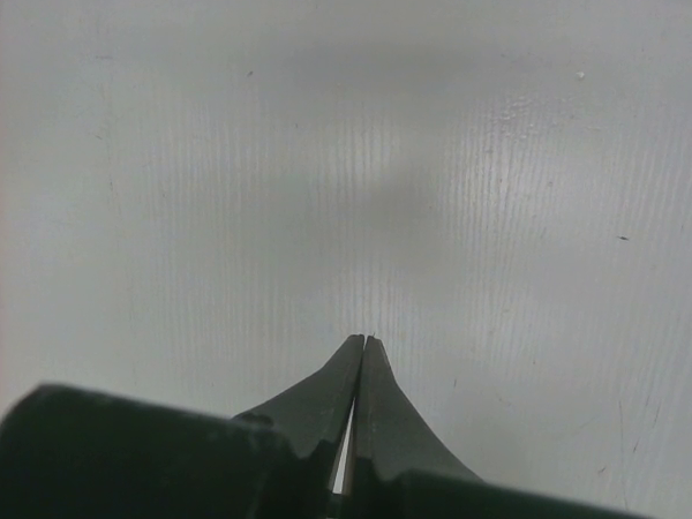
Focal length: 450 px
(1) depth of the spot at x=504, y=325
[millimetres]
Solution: 239 mm, roughly.
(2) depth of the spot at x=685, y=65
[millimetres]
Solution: 202 mm, roughly.
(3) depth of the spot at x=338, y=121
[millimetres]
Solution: 237 mm, roughly.
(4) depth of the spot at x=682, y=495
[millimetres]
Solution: 248 mm, roughly.
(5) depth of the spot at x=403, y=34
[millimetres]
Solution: 217 mm, roughly.
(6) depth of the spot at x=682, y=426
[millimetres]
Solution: 241 mm, roughly.
